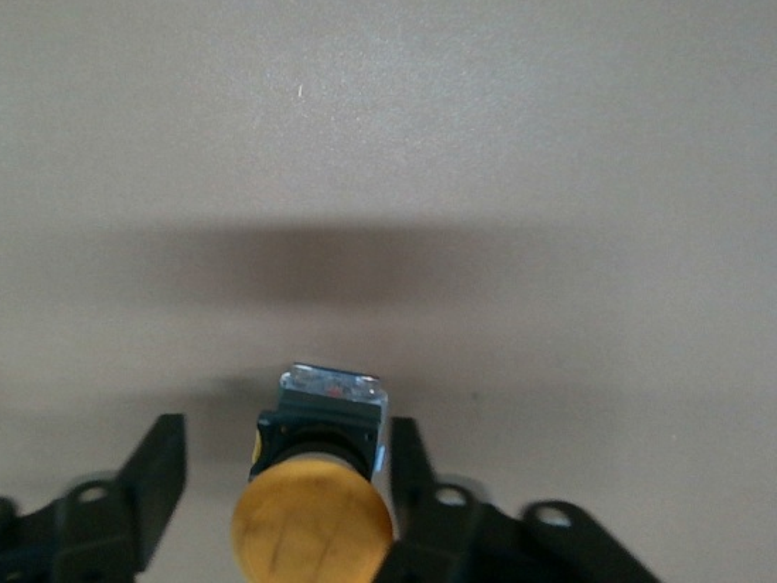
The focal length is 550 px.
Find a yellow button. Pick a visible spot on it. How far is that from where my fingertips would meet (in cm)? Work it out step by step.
Where the fingertips would meet: pixel (291, 445), depth ≈ 16.4 cm
Yellow button: pixel (310, 520), depth ≈ 12.6 cm
Ahead = object depth - fingertip depth = 12.6 - 16.4 = -3.8 cm
Right of the fingertips ≈ 0.7 cm
Down from the fingertips ≈ 0.4 cm
Distance = sqrt(ahead^2 + right^2 + down^2) = sqrt((-3.8)^2 + 0.7^2 + 0.4^2) = 3.9 cm
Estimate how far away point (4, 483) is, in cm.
21.5
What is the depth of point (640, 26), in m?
0.180
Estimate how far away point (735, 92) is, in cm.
18.1
